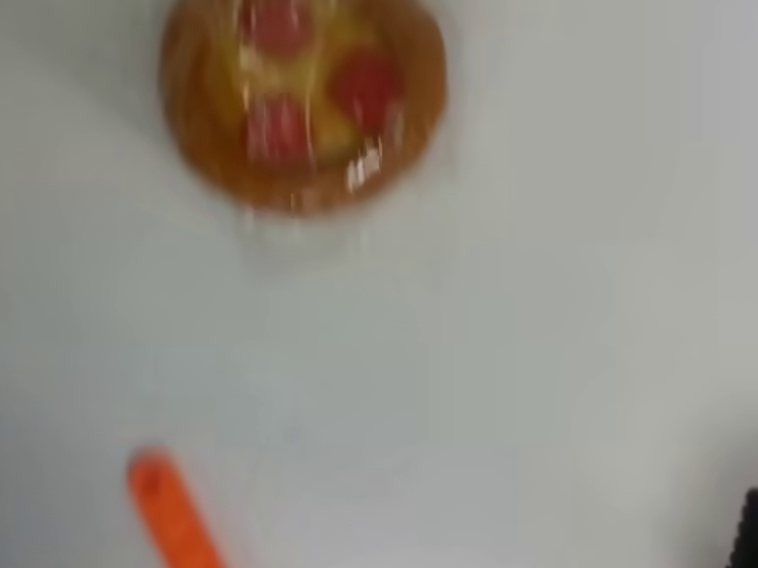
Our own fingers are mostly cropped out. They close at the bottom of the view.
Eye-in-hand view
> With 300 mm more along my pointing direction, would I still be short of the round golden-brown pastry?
no
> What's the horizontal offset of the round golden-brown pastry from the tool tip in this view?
left: 2 mm
